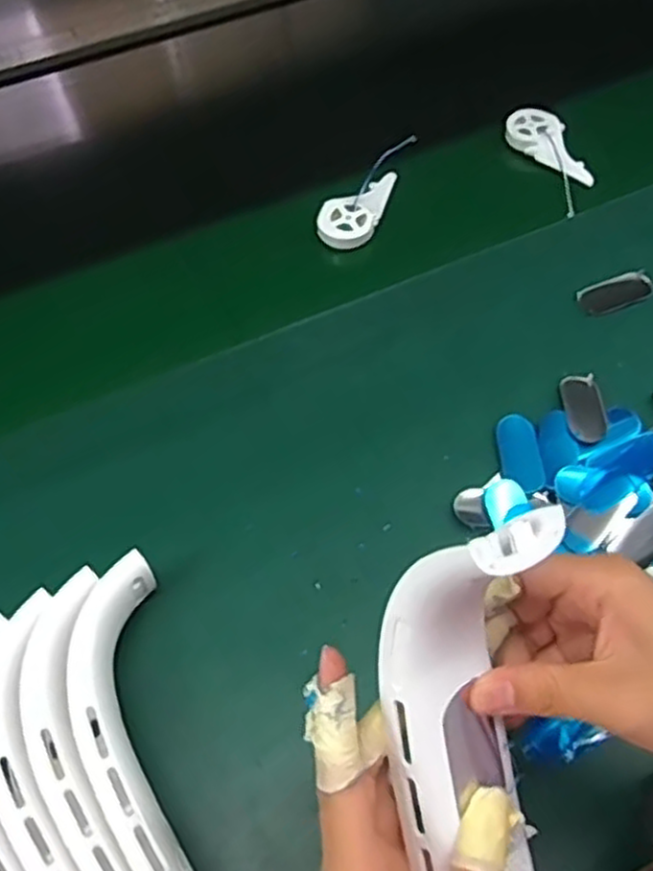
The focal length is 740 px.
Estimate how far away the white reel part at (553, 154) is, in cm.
63.3
